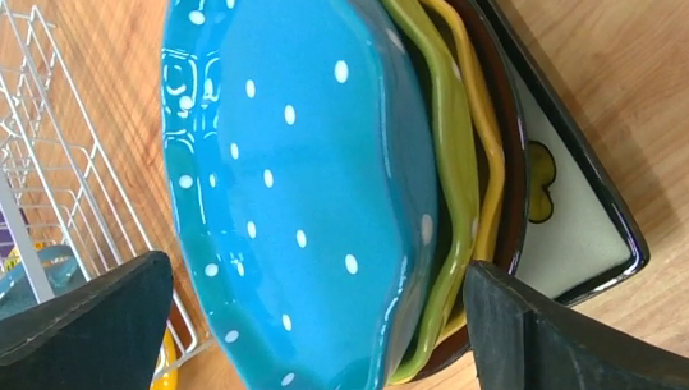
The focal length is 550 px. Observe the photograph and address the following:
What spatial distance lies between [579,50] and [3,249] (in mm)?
748

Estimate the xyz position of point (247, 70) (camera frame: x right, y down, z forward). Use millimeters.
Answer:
(-41, -52, 229)

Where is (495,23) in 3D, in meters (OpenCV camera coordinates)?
(0.056, -0.064, 0.205)

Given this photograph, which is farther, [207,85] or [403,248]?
[207,85]

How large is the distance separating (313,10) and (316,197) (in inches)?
2.51

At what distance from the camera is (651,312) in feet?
0.67

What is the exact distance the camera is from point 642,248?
183 mm

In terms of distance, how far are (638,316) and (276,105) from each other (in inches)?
6.25

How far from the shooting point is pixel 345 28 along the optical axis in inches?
6.55

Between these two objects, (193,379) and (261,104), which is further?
(193,379)

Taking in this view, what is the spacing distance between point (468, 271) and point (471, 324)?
0.01m

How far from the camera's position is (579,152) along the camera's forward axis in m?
0.19

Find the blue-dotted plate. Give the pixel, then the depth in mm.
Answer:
(299, 152), 203 mm

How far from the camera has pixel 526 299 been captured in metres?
0.11

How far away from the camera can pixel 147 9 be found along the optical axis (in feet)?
1.37

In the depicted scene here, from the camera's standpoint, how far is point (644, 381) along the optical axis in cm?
6.5

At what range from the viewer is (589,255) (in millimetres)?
196
